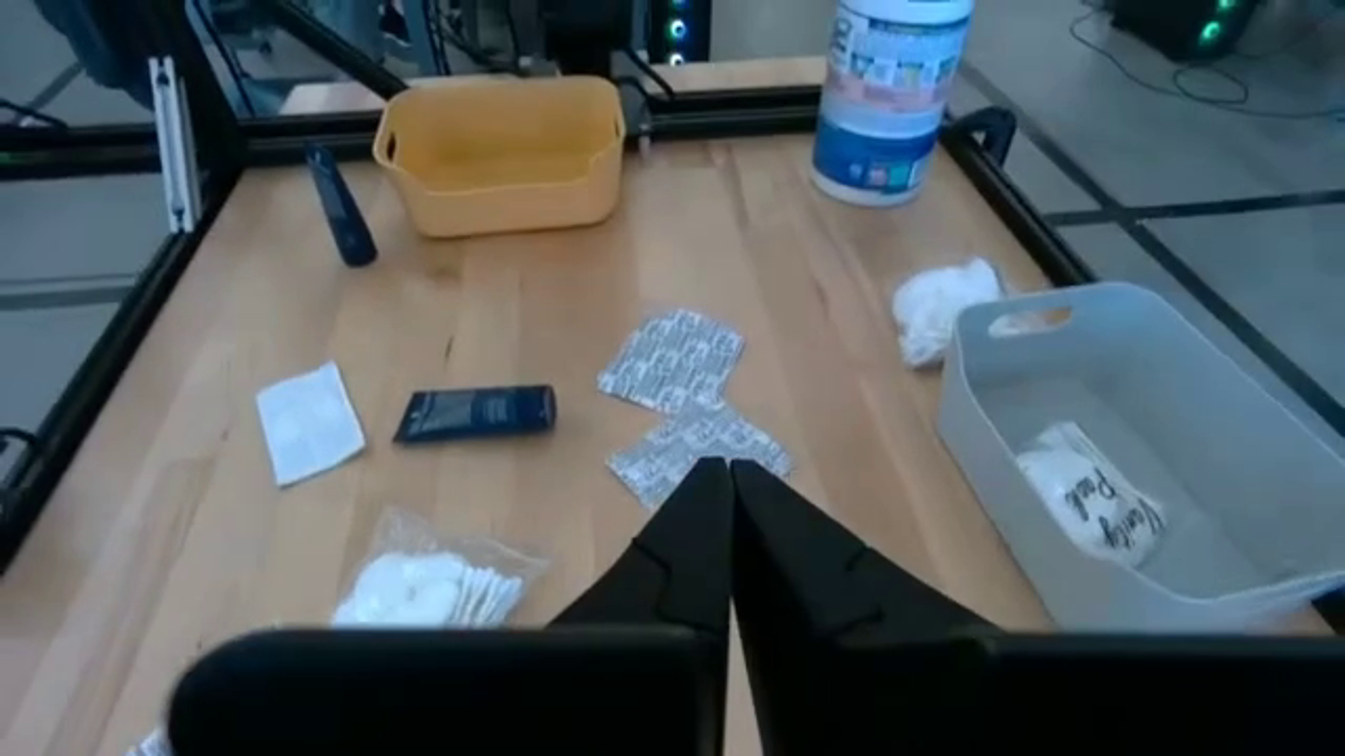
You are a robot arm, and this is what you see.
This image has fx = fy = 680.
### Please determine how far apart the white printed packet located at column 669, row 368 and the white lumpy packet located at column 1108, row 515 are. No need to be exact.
Roughly 28 centimetres in a straight line.

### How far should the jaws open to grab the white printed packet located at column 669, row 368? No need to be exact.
That'd be about 8 centimetres.

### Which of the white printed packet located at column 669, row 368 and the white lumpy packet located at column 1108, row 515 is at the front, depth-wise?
The white lumpy packet is closer to the camera.

